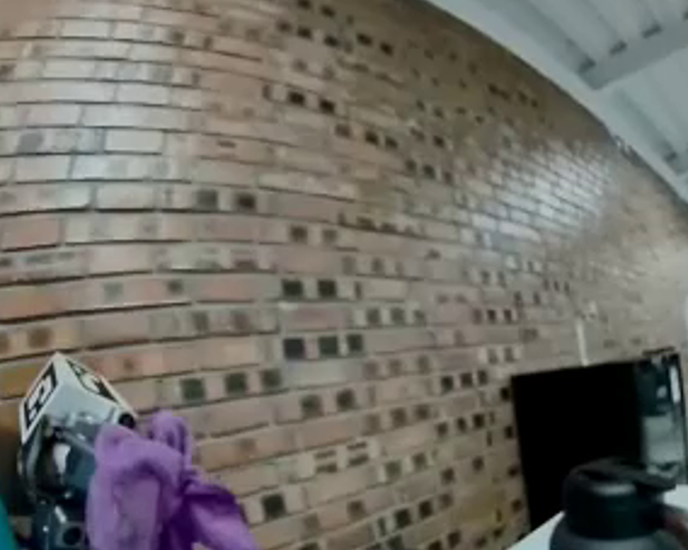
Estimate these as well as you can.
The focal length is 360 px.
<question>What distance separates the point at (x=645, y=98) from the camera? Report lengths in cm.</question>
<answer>212.7 cm</answer>
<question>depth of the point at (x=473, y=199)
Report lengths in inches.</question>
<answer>44.8 in</answer>
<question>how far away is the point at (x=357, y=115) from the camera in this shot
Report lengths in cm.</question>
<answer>103.3 cm</answer>
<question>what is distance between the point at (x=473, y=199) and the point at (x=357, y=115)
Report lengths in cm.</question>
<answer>42.7 cm</answer>
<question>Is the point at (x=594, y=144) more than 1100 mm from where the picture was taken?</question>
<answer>Yes</answer>
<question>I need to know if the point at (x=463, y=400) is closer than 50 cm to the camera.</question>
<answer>No</answer>
